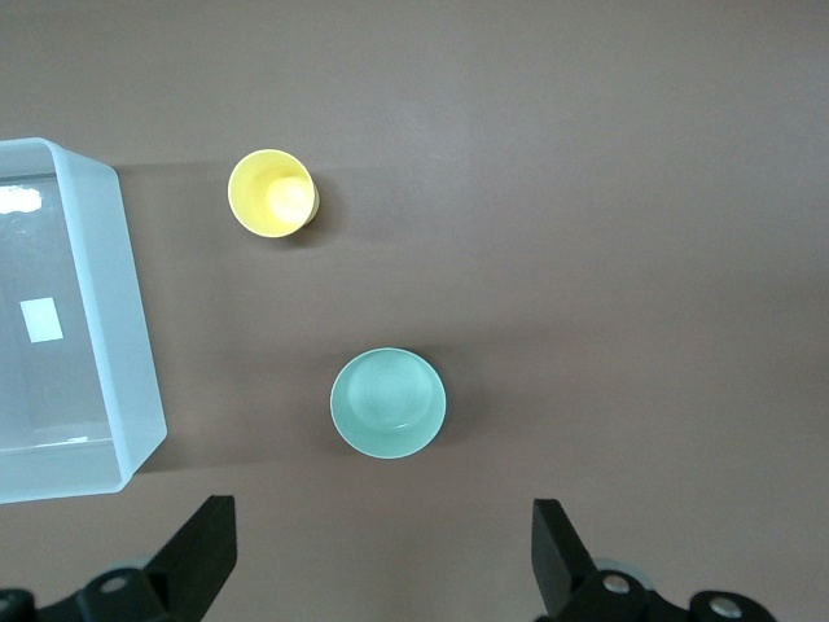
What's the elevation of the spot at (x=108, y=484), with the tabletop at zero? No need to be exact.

9 centimetres

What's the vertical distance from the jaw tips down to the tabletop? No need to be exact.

39 centimetres

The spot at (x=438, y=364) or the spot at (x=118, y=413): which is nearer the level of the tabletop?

The spot at (x=438, y=364)

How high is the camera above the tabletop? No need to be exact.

54 centimetres

